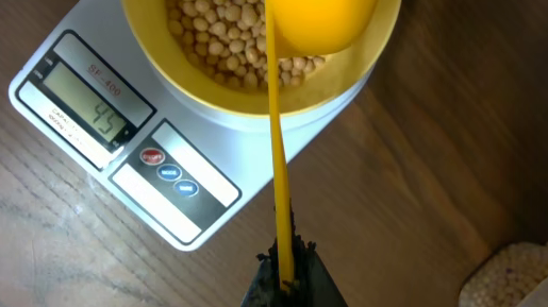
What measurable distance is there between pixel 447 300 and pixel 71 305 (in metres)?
0.283

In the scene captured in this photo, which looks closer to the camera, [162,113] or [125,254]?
[162,113]

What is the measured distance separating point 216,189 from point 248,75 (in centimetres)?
7.8

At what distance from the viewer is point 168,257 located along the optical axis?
24.5cm

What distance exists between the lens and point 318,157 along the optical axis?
0.794 ft

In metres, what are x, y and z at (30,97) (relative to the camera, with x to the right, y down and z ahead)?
(-0.145, -0.034, 0.206)

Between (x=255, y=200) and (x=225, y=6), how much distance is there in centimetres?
12.8

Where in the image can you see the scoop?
(320, 5)

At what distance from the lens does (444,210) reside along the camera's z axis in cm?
25.6

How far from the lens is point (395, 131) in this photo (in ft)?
0.798

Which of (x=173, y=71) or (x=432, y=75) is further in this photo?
(x=432, y=75)

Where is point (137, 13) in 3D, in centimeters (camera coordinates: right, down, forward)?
(-5.7, -5.9, 14.6)

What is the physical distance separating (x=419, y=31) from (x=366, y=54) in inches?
4.15

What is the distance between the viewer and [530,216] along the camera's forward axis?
0.262 meters

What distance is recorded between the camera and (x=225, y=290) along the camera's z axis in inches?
9.93

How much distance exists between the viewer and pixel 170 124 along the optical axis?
0.689 ft

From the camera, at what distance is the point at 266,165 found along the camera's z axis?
217 mm

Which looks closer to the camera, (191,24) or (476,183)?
(191,24)
